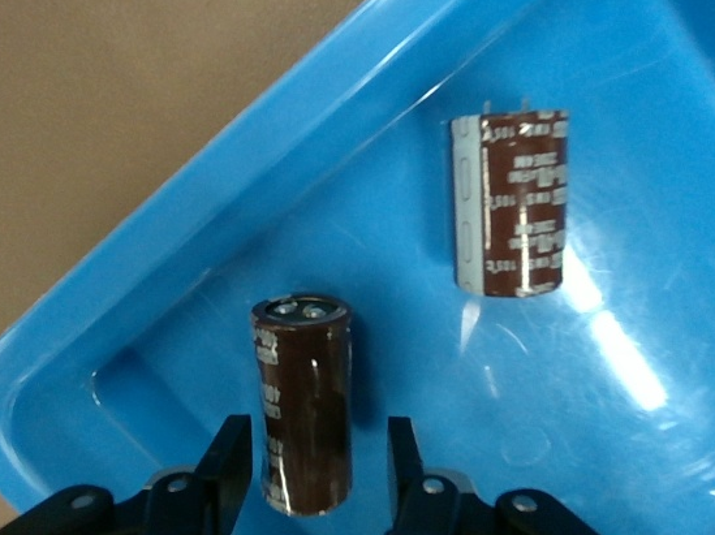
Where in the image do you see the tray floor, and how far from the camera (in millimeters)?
(659, 382), 163 millimeters

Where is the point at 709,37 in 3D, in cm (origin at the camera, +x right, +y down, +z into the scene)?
(9.4, -6.1, 13.5)

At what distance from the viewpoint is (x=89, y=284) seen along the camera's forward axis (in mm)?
132

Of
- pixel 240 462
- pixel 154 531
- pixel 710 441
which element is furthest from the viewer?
pixel 710 441

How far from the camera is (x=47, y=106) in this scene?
0.154 m

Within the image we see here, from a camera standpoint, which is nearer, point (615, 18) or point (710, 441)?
point (615, 18)

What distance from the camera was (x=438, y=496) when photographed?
0.371 ft

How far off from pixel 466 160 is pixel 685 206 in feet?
0.244

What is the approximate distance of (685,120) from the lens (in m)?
0.144

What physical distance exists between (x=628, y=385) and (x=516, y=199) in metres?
0.085

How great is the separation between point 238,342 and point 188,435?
4.1 cm

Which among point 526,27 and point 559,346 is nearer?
point 526,27

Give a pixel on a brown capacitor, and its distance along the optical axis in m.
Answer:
(305, 404), 0.137 m

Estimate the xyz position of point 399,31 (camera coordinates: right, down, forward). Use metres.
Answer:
(0.009, -0.053, 0.114)

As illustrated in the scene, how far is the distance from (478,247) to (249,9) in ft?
0.310

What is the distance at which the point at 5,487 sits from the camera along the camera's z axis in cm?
15.1

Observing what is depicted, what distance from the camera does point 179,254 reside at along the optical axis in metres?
0.133

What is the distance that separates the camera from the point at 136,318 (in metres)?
0.151

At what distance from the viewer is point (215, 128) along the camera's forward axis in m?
0.153
